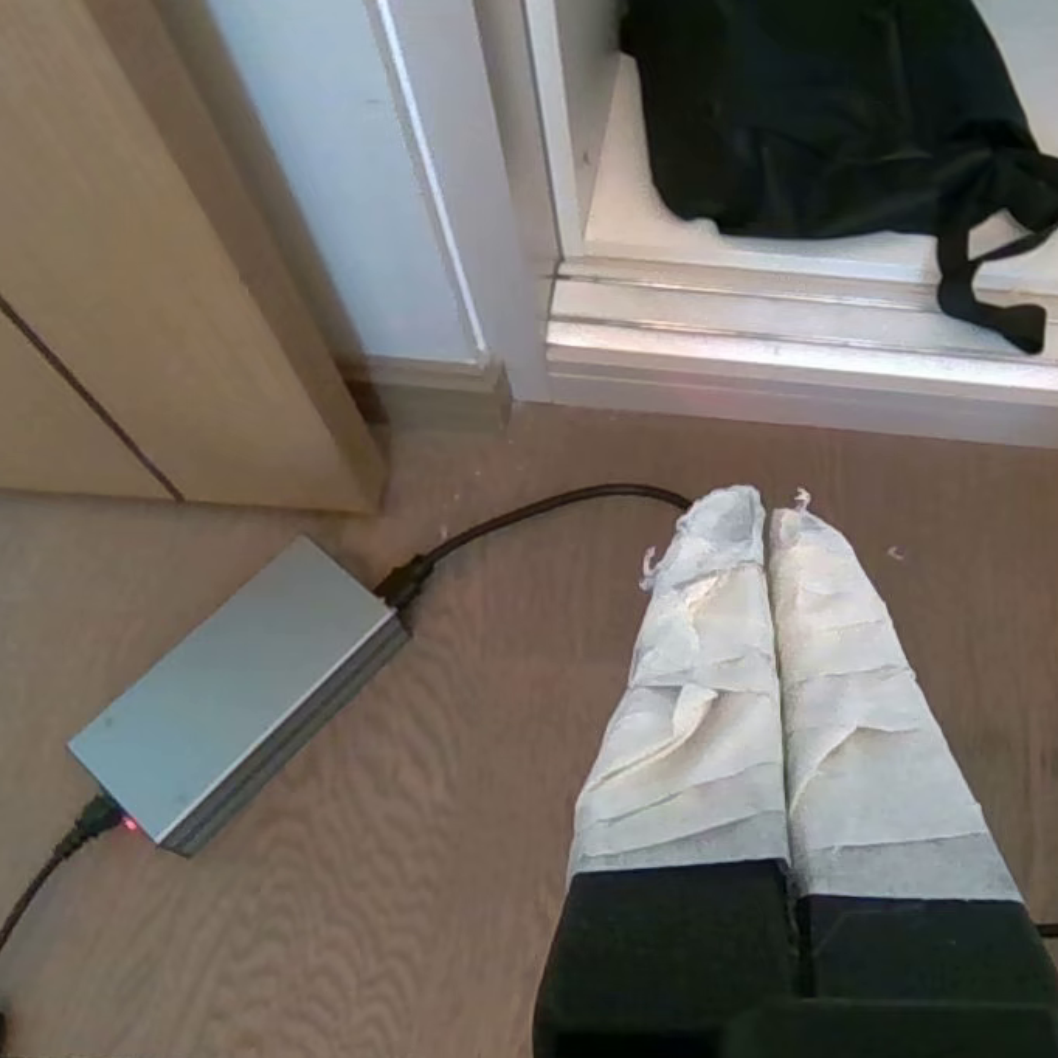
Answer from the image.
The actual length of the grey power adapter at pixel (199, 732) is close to 22 centimeters.
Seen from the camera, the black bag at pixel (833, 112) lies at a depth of 81 centimeters.
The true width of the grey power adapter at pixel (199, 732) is 11 centimeters.
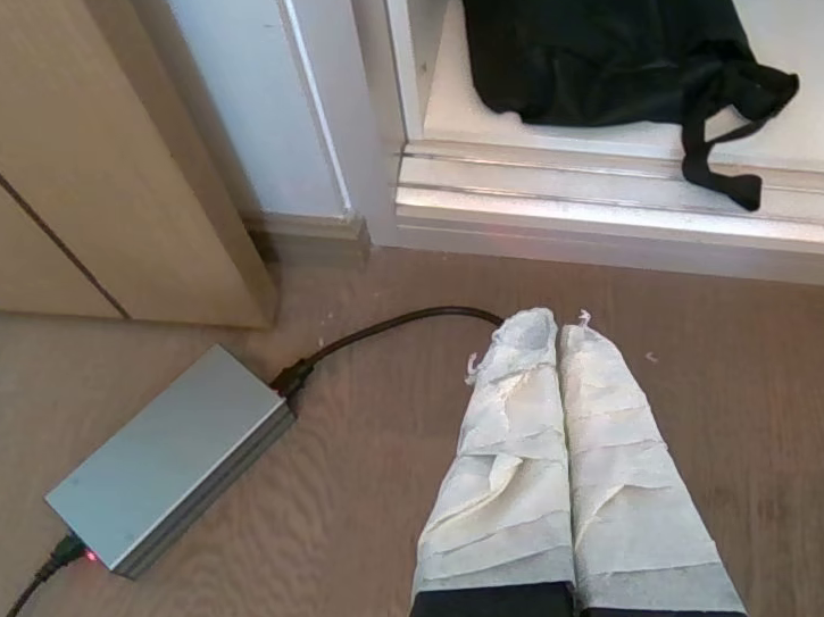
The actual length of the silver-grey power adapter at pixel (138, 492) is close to 22 centimeters.
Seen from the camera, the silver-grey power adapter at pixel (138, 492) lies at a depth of 69 centimeters.
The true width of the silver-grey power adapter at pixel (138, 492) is 11 centimeters.
